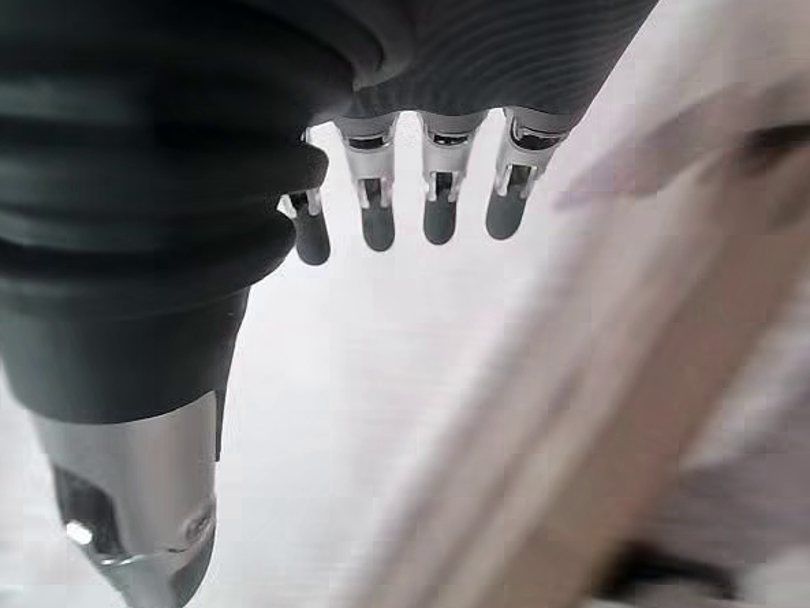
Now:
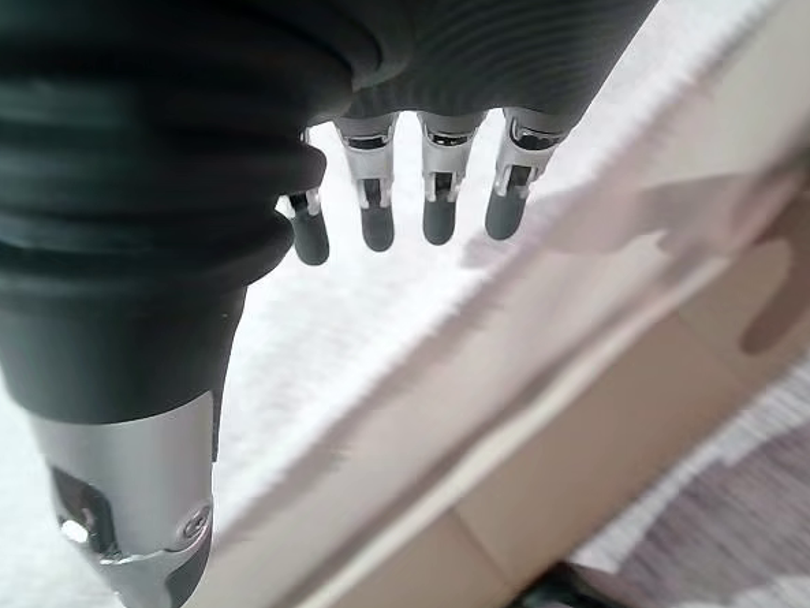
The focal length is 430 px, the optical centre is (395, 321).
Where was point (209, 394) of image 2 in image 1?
on the gripper
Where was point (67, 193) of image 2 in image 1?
on the gripper
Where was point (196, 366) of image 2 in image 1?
on the gripper
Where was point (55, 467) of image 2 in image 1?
on the gripper
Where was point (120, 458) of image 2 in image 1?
on the gripper
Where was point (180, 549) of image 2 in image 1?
on the gripper
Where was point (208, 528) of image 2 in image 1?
on the gripper
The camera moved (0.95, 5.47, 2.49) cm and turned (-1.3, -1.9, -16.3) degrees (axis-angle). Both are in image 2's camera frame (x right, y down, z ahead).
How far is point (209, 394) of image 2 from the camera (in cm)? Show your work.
In image 1: it moves with the camera, so can't triangulate
Estimated depth ≈ 6.6 cm
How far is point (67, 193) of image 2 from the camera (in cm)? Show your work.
In image 1: it moves with the camera, so can't triangulate
Estimated depth ≈ 4.4 cm
